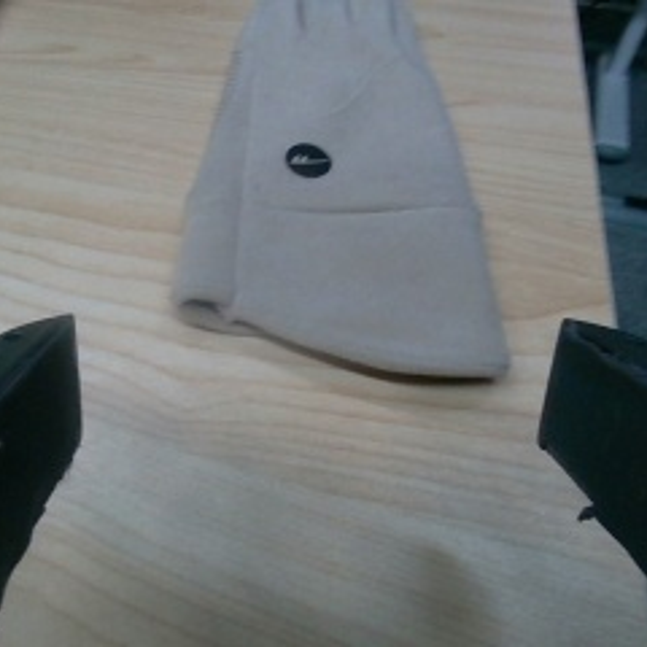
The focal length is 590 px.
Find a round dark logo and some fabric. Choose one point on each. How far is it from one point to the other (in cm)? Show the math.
Round dark logo: pixel (305, 160), depth: about 18.5 cm
Fabric: pixel (335, 262), depth: about 15.6 cm
Offset across the image: about 3.6 cm
Depth offset = 18.5 - 15.6 = 2.9 cm
Total distance = sqrt(offset across the image^2 + depth offset^2) = sqrt(3.6^2 + 2.9^2) = 4.6 cm
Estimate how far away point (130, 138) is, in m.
0.219
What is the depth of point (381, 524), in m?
0.119
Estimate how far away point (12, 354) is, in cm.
8.0
